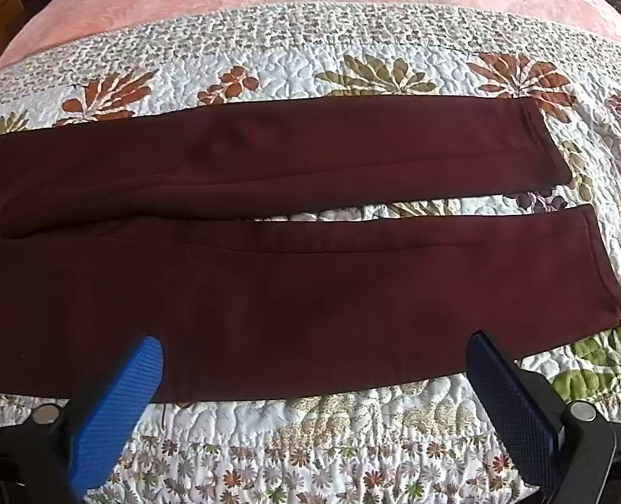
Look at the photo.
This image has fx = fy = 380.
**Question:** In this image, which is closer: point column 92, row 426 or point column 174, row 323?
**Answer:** point column 92, row 426

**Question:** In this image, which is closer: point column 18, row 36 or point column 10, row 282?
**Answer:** point column 10, row 282

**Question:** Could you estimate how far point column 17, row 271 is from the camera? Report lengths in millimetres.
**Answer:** about 313 mm

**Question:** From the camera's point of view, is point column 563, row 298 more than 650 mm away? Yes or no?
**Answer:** no

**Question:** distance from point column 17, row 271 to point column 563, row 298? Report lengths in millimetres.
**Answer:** about 535 mm

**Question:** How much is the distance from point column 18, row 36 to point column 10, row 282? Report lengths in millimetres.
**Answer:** about 870 mm

